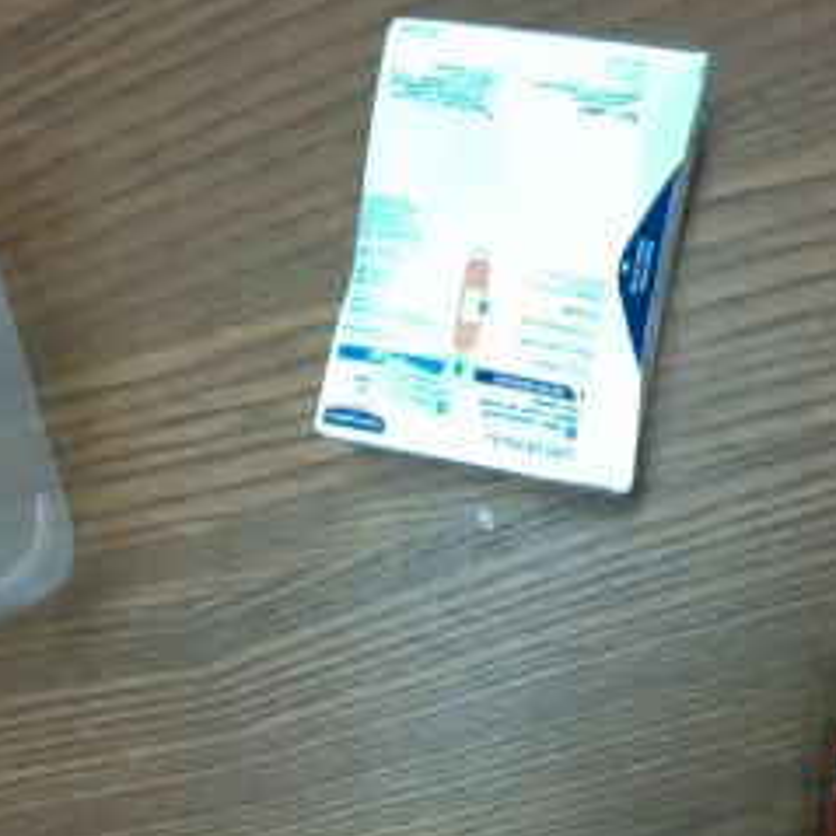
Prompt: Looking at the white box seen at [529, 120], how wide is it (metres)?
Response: ~0.078m

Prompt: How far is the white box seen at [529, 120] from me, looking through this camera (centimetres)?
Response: ~28.1cm

